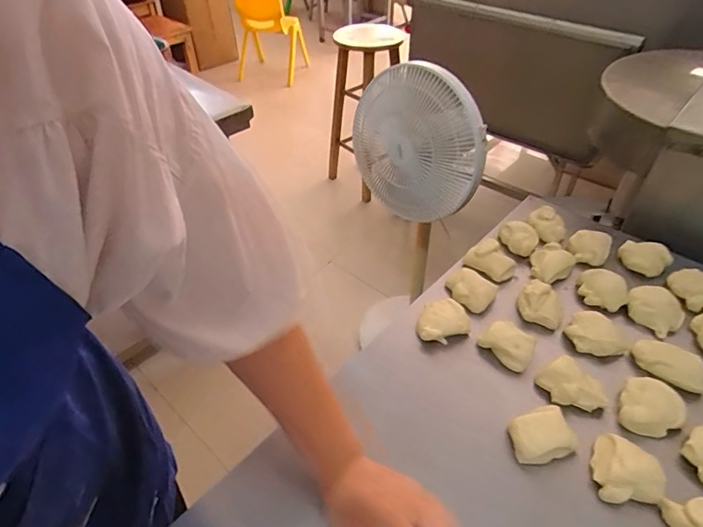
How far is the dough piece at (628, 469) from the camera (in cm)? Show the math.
Edges: (590, 469), (663, 469)
True size ≈ 7.5 cm
Apparent size = 663 - 590 = 73 px
Focal length ≈ 460 px
Depth = focal length · true size / apparent size = 460 · 7.5 / 73 = 47.3 cm
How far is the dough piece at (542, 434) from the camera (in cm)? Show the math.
Edges: (514, 455), (575, 434)
True size ≈ 7.1 cm
Apparent size = √((575 - 514)² + (455 - 434)²) = 65 px
Depth = focal length · true size / apparent size = 460 · 7.1 / 65 = 50.2 cm
